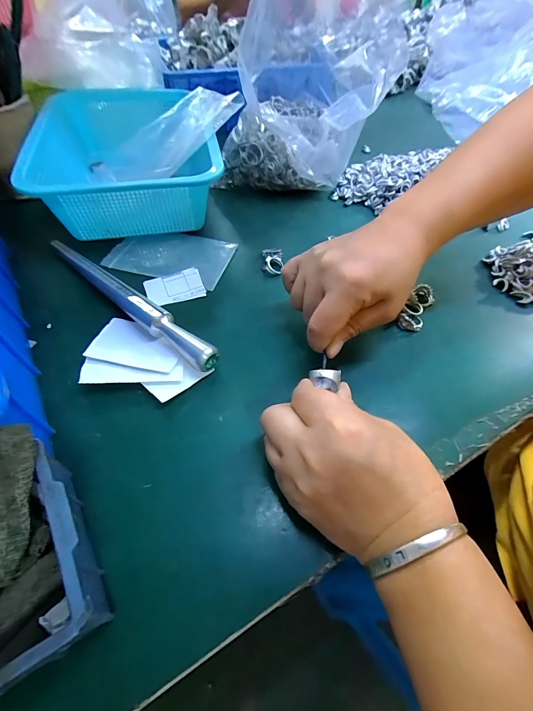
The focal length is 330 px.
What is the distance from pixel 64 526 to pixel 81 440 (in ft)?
0.284

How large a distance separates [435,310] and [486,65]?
0.566m

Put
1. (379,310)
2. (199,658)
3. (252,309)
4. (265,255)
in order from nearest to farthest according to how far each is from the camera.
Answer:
(199,658) → (379,310) → (252,309) → (265,255)

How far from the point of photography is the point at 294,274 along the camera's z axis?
0.274 metres

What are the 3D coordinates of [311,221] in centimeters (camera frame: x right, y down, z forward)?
(5.7, -17.0, 41.4)

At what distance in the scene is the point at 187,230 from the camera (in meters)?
0.375

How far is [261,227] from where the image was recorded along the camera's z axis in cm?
39.4

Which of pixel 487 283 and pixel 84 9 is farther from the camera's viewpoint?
pixel 84 9

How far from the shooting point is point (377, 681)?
26.92 inches

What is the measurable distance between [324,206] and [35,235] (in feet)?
1.140

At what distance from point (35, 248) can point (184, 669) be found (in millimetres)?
386

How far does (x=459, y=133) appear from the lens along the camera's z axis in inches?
21.68

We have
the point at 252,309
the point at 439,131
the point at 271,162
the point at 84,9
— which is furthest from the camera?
the point at 439,131

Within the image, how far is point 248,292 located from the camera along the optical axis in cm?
32.6

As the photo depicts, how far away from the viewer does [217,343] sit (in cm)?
28.2

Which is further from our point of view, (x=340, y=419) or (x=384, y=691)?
(x=384, y=691)

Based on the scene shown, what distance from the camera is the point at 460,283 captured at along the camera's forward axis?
341 mm

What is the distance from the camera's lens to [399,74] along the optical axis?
0.692 m

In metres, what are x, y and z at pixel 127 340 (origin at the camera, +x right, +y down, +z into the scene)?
(-0.119, -0.013, 0.280)

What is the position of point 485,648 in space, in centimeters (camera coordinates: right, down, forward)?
(8.9, 11.8, 13.3)

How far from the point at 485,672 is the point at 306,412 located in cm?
12.7

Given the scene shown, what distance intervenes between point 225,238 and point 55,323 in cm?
19.5

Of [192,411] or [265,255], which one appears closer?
[192,411]
